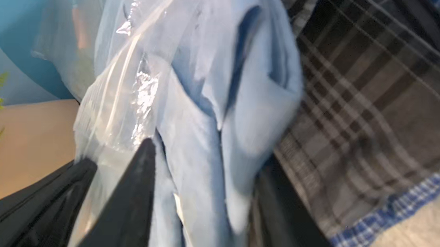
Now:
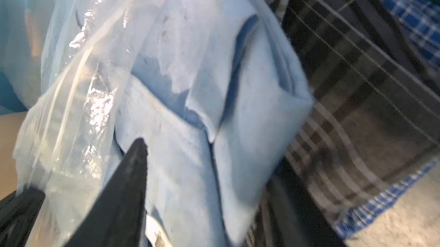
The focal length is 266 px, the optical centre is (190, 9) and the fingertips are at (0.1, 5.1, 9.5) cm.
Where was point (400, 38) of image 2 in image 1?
out of view
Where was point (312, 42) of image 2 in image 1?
[353, 34]
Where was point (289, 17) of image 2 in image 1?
[328, 10]
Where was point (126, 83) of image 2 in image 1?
[164, 69]
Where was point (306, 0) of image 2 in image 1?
out of view
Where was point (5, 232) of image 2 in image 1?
[64, 195]
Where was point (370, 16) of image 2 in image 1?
[413, 9]
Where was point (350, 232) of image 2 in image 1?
[390, 221]
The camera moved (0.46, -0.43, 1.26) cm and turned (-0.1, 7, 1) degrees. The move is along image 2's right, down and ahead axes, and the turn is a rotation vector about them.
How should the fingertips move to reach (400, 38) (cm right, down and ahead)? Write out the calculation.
In image 1: out of view, so can't triangulate
Depth by eye ≈ 11.1 cm
Right of the camera = (x - centre x) · depth / focal length = (400 - 190) · 11.1 / 266 = 8.8 cm
Down from the camera = (y - centre y) · depth / focal length = (38 - 9) · 11.1 / 266 = 1.2 cm
From the fingertips = (right, down, depth) - fingertips = (8.8, 1.2, 11.1) - (0.1, 5.1, 9.5) = (8.7, -3.9, 1.6) cm
Would closing now pinch that exact spot? no
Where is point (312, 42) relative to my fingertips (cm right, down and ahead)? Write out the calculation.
In image 1: (353, 34)
Lens distortion: small
Corrected for the turn = (353, 34) rotated by (0.1, -7, -1) degrees = (312, 30)
Shift in y = 30 - 42 = -12 px
Pixels from centre = 30 - 9 = 21 px
Depth = (focal length · move down - pixels from centre · move ahead) / shift = (266 · (-0.43) - 21 · 1.26) / (-12) = (-114.38 - 26.46) / (-12) = -140.84 / (-12) = 11.7 cm
Right of the camera = (x - centre x) · depth / focal length = (312 - 190) · 11.7 / 266 = 5.4 cm
Down from the camera = (y - centre y) · depth / focal length = (42 - 9) · 11.7 / 266 = 1.5 cm
From the fingertips = (right, down, depth) - fingertips = (5.4, 1.5, 11.7) - (0.1, 5.1, 9.5) = (5.3, -3.6, 2.2) cm
Would closing now pinch that exact spot? no
